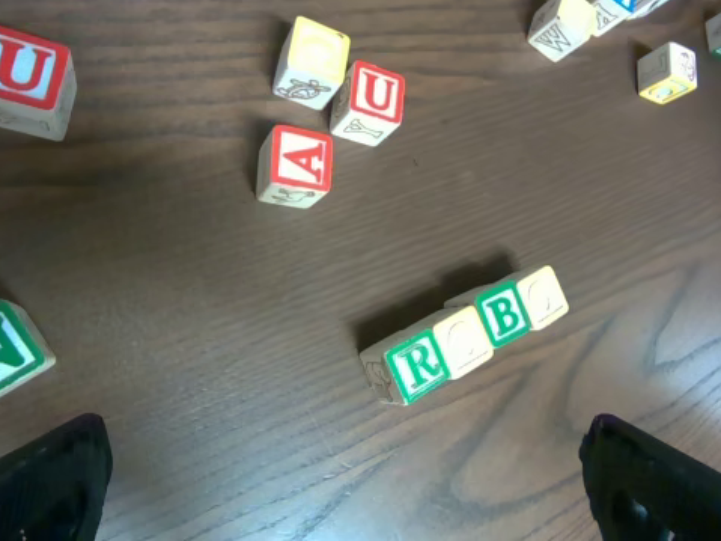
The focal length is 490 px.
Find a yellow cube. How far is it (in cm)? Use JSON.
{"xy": [667, 67], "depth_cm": 36.8}
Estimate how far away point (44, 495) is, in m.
0.08
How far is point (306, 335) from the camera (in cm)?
25.3
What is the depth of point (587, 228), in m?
0.34
